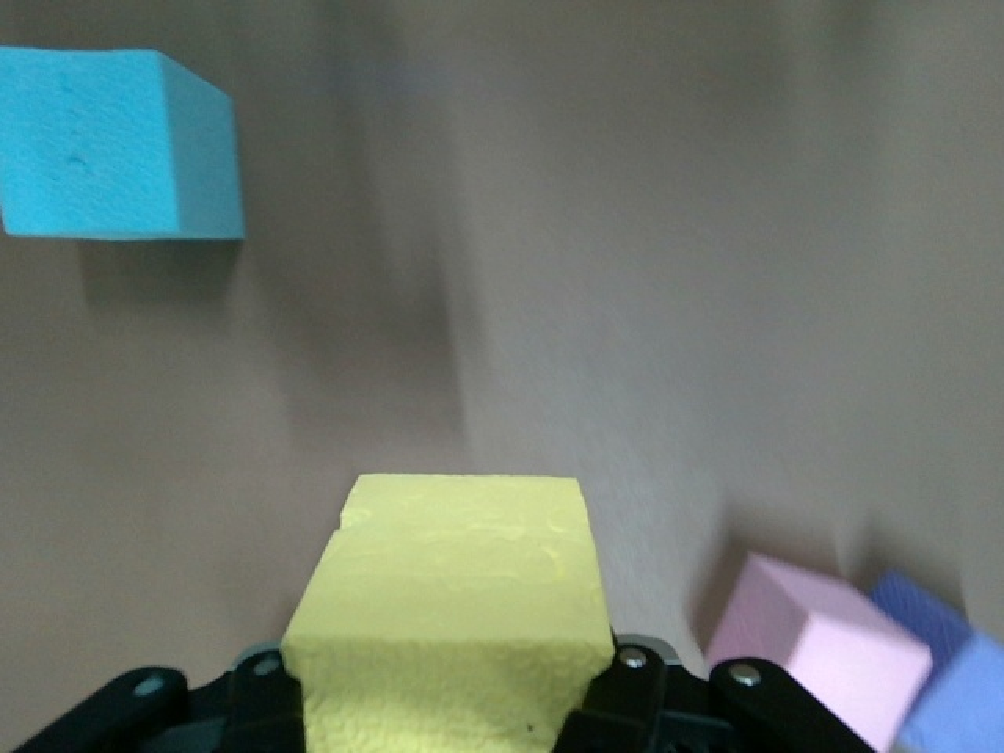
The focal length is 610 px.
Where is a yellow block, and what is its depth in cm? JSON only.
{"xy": [447, 631], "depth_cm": 10.5}
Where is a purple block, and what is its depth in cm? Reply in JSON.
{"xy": [957, 714], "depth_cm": 26.5}
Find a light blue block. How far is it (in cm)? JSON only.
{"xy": [116, 140], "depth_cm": 20.0}
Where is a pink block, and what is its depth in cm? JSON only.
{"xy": [796, 618], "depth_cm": 26.3}
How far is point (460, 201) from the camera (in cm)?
27.0
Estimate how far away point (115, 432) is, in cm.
27.9
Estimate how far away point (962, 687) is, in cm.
26.3
